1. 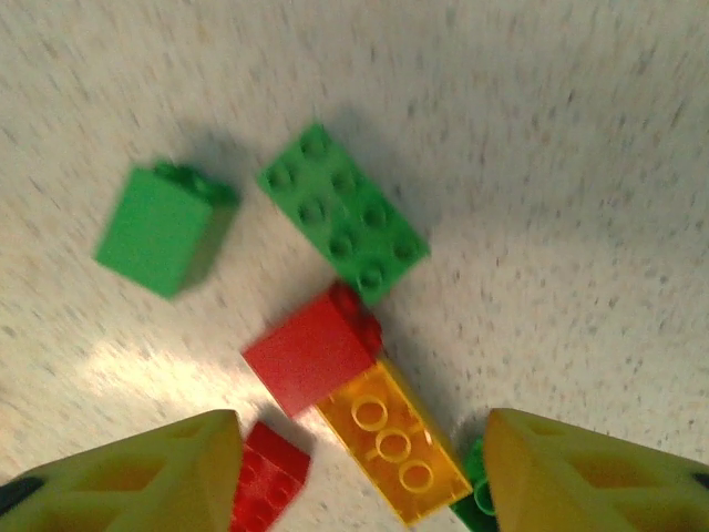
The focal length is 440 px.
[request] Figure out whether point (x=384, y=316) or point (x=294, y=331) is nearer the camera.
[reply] point (x=294, y=331)
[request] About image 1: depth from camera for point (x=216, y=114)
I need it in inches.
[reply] approx. 6.8 inches
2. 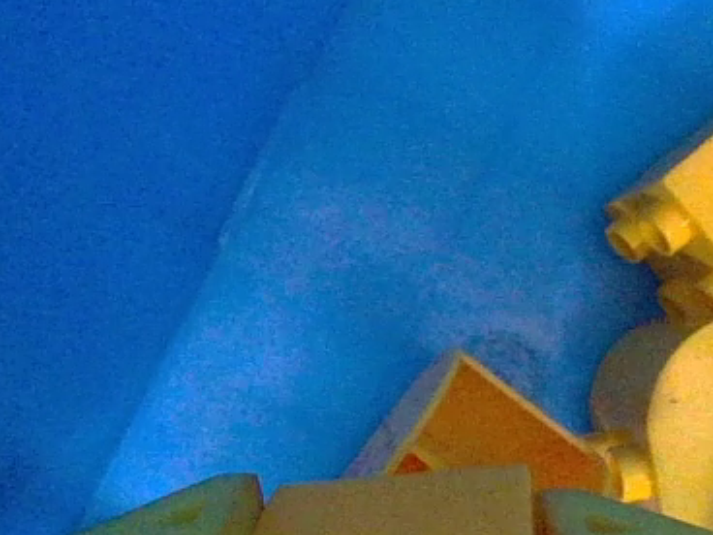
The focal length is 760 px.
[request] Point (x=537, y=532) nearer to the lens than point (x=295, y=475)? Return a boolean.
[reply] true
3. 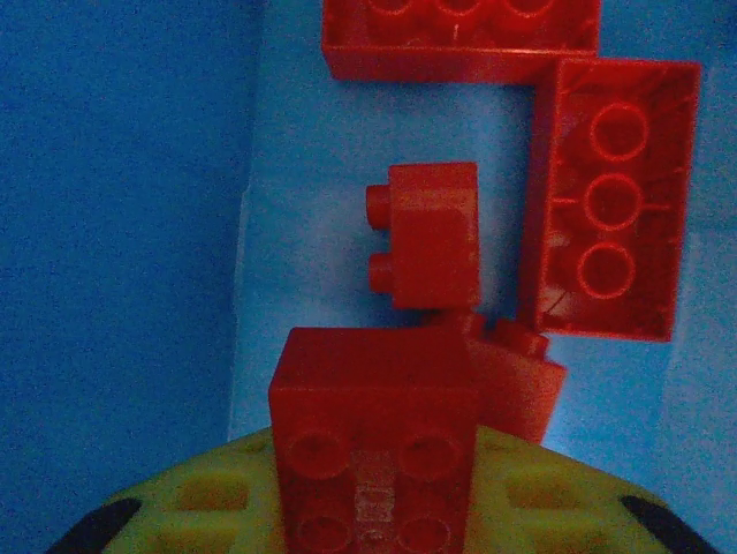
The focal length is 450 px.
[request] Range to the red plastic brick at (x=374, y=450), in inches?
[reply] approx. 2.5 inches
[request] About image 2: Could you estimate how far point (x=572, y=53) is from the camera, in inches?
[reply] approx. 6.2 inches
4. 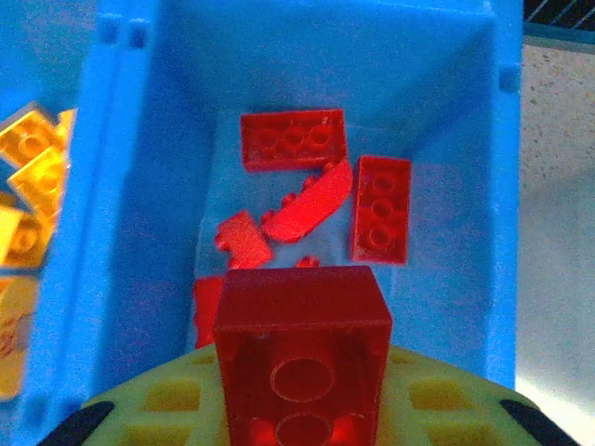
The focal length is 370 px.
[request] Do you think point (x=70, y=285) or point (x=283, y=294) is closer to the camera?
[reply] point (x=283, y=294)
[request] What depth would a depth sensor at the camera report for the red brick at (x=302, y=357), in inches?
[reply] approx. 2.4 inches
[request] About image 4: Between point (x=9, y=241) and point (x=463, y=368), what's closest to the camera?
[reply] point (x=463, y=368)
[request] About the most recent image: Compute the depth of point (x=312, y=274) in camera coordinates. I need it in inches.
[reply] approx. 2.8 inches
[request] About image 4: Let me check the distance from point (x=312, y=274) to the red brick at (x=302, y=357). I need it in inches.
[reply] approx. 0.6 inches
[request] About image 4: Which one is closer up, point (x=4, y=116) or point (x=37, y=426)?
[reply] point (x=37, y=426)
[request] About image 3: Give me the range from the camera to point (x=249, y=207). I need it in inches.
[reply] approx. 5.1 inches
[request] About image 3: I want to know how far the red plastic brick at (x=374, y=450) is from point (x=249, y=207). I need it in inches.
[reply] approx. 3.5 inches
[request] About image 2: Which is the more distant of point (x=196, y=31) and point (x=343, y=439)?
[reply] point (x=343, y=439)
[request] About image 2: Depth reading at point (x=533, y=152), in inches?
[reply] approx. 6.2 inches
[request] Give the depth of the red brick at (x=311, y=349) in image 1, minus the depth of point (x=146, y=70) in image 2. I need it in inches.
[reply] 2.7 inches
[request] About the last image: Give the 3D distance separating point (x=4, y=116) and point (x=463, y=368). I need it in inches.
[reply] approx. 11.9 inches
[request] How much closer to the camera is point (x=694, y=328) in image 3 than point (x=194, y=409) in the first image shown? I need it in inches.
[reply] 2.8 inches
